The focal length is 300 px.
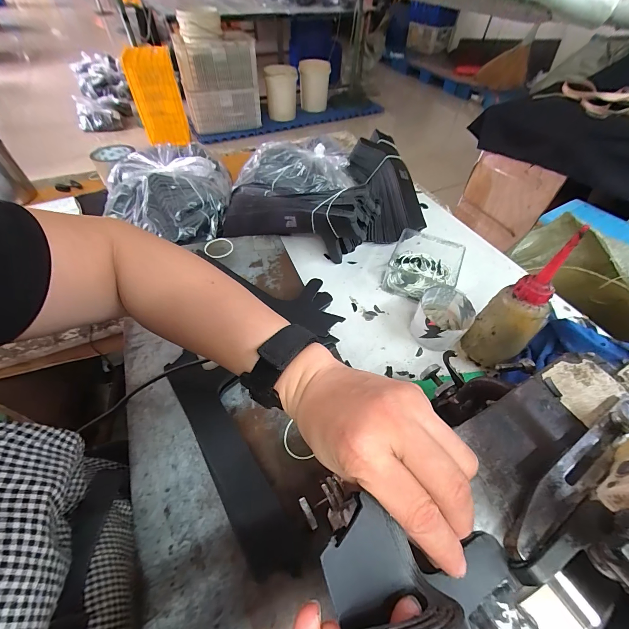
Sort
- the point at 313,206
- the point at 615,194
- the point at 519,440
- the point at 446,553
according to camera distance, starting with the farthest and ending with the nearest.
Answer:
the point at 615,194
the point at 313,206
the point at 519,440
the point at 446,553

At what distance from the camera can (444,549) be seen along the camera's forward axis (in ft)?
0.45

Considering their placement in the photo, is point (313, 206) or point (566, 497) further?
point (313, 206)

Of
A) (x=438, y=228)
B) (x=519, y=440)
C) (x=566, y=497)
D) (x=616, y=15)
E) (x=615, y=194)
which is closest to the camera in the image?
(x=616, y=15)

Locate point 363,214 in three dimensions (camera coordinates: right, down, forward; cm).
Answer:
(7.1, -14.5, 43.5)

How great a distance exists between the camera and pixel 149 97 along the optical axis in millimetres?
2121

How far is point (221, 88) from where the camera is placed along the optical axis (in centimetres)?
229.5

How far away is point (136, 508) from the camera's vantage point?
0.923ft

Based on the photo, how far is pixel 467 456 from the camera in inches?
5.91

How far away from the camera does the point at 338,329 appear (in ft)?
1.36

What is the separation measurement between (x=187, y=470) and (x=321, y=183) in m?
0.52

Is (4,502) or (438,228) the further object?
(438,228)

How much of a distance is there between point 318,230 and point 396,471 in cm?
39.4

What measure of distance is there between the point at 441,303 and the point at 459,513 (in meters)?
0.32

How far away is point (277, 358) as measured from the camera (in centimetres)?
19.9

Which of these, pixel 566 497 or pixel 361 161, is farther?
pixel 361 161

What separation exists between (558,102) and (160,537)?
67.79 inches

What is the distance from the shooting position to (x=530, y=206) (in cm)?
128.8

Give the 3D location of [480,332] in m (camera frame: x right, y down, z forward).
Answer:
(0.201, 0.022, 0.363)

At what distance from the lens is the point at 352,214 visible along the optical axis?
0.42 m

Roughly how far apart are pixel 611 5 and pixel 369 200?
1.190 ft

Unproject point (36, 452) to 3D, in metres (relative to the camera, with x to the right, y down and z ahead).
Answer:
(-0.151, 0.075, 0.162)

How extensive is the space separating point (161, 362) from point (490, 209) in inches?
62.98
